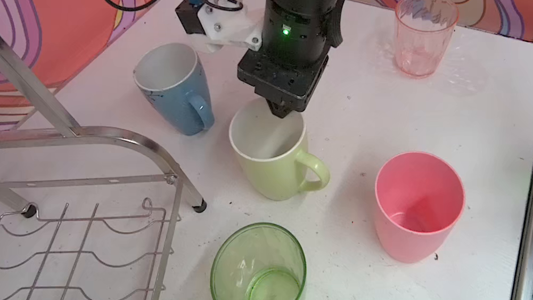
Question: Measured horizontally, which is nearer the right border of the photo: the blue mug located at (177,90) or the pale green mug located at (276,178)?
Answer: the pale green mug

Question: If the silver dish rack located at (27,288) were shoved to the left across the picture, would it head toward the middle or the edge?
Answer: the edge

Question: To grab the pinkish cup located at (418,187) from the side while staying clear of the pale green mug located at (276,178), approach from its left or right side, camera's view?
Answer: right

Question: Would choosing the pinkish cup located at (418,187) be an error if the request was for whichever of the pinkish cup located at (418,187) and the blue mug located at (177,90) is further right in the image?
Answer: no

